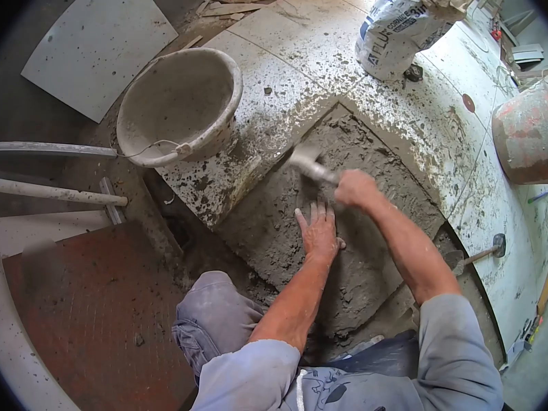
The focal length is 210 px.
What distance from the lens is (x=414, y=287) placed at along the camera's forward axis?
0.266 meters

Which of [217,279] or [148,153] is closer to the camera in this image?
[217,279]

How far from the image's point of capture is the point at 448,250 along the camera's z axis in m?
0.545

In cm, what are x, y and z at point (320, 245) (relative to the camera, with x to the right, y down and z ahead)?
(10.1, 8.5, 44.4)

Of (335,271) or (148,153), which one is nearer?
(148,153)

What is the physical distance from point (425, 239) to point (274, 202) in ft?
1.200

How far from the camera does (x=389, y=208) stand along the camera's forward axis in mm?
337

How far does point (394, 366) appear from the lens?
11.39 inches

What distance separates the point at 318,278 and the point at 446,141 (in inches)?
24.48

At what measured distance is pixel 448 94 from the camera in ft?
1.681

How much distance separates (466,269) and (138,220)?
4.025 feet

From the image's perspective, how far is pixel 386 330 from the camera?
55.0 cm

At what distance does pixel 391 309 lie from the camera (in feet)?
1.823

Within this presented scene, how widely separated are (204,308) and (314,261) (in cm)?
24.0

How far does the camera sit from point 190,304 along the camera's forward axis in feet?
0.853

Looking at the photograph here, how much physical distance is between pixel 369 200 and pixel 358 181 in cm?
5.3

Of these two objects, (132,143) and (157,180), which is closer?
(132,143)

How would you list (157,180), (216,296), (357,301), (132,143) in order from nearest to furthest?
(216,296), (132,143), (357,301), (157,180)

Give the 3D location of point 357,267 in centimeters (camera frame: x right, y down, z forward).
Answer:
(22.6, 16.7, 52.2)

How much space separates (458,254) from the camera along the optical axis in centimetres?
47.2

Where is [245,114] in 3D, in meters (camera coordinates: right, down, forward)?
(-0.079, -0.248, 0.534)

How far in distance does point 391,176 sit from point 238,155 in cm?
42.4

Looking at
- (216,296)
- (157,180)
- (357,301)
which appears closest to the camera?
(216,296)
